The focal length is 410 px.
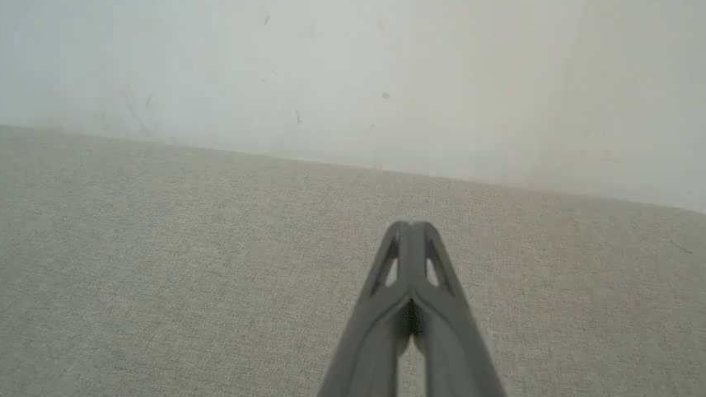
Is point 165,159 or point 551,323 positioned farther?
point 165,159

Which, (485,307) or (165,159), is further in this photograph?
(165,159)

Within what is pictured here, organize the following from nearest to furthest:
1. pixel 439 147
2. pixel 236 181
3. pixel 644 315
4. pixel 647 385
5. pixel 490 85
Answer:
pixel 647 385 → pixel 644 315 → pixel 236 181 → pixel 490 85 → pixel 439 147

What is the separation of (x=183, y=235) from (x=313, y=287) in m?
0.12

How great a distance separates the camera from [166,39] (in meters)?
0.56

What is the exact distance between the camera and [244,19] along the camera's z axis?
1.704 ft

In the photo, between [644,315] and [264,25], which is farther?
[264,25]

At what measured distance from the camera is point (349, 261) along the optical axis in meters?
0.32

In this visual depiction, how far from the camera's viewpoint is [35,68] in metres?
0.65

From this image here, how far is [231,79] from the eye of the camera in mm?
574

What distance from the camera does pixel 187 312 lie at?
281mm

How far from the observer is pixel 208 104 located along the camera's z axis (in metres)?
0.61

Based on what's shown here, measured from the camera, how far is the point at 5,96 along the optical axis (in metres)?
0.69

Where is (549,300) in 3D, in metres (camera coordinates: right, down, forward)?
(0.145, 0.076, 0.286)

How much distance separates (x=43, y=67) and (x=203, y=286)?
550mm

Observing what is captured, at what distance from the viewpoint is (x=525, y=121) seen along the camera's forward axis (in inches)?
19.70

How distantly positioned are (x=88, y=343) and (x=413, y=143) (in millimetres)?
414

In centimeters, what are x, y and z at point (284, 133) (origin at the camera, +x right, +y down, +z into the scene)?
(-9.7, -9.3, 60.4)

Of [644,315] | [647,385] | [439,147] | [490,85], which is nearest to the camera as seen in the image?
[647,385]

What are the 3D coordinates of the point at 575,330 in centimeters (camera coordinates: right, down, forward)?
(15.2, 9.2, 26.4)

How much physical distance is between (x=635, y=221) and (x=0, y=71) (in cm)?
89.6

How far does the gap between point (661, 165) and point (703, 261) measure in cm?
20.7

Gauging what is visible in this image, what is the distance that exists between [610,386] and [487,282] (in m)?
0.10
